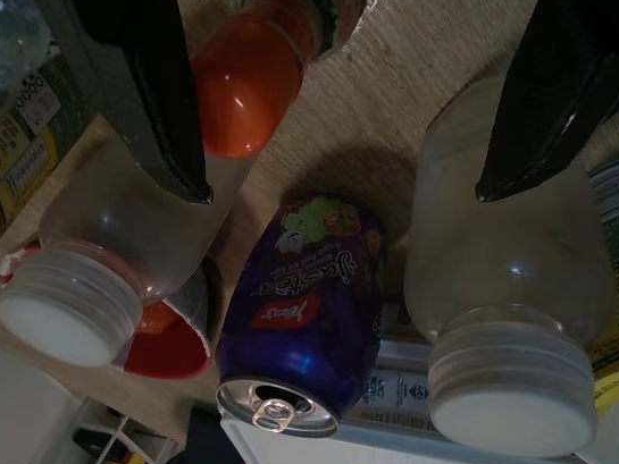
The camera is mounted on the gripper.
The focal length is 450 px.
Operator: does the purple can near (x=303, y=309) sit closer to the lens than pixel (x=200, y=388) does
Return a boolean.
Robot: True
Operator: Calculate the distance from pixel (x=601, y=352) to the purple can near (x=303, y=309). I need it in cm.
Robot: 9.6 centimetres
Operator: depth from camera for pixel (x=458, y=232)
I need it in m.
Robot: 0.130 metres
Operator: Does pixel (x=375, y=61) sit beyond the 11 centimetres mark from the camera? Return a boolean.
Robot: True
